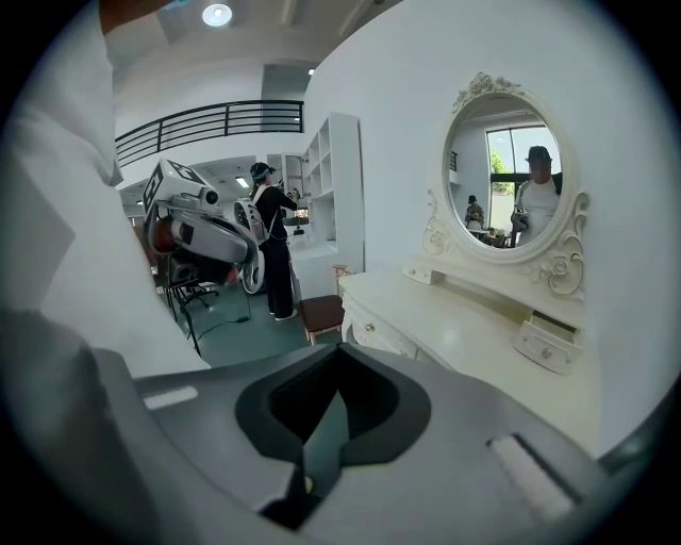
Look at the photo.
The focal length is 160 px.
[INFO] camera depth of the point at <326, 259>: 1.26 metres
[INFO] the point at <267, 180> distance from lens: 1.25 metres
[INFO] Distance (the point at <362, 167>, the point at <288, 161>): 2.17 metres
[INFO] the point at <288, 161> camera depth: 2.58 metres
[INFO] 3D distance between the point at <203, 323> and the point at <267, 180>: 1.75 metres
